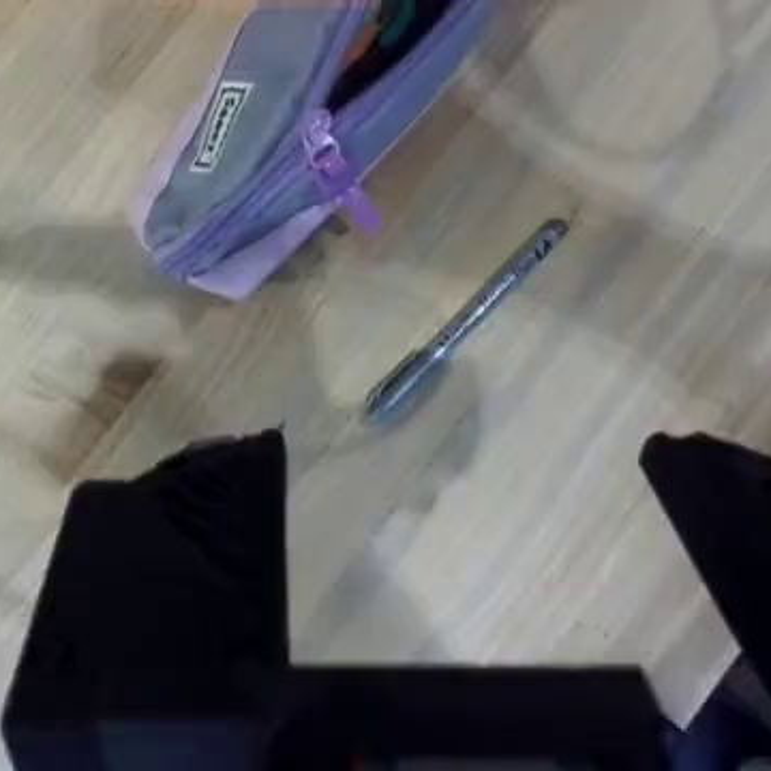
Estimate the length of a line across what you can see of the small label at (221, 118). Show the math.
True size ~ 4.0 cm
Edges: (198, 173), (237, 83)
Size in pixels = sqrt((237 - 198)**2 + (173 - 83)**2) = 98 px
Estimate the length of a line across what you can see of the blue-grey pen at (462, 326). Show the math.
True size ~ 14.3 cm
Edges: (369, 420), (566, 223)
Size in pixels = sqrt((566 - 369)**2 + (420 - 223)**2) = 279 px
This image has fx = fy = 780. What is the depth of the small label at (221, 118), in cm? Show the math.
Distance from the camera = focal length * true size / size in pixels = 780 * 4.0 / 98 = 31.8 cm
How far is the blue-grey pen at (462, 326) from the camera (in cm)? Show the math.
Distance from the camera = focal length * true size / size in pixels = 780 * 14.3 / 279 = 40.0 cm
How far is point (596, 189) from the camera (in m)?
0.411
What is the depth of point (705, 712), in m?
0.449
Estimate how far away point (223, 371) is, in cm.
38.3
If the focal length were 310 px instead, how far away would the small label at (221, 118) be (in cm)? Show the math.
Distance from the camera = focal length * true size / size in pixels = 310 * 4.0 / 98 = 12.7 cm
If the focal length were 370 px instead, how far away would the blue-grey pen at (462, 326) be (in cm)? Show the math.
Distance from the camera = focal length * true size / size in pixels = 370 * 14.3 / 279 = 19.0 cm
